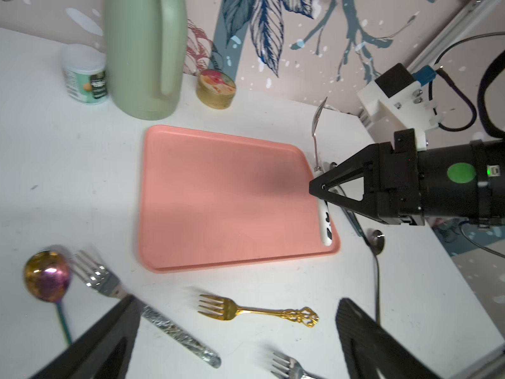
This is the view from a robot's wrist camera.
Would a robot be mistaken if it reported that the gold fork at x=223, y=307 appears left of the silver fork at x=97, y=277 in the camera image?
yes
Which way should a wrist camera swing, left or right, to re-center its view from the gold fork at x=223, y=307 to the silver fork at x=97, y=277?
left
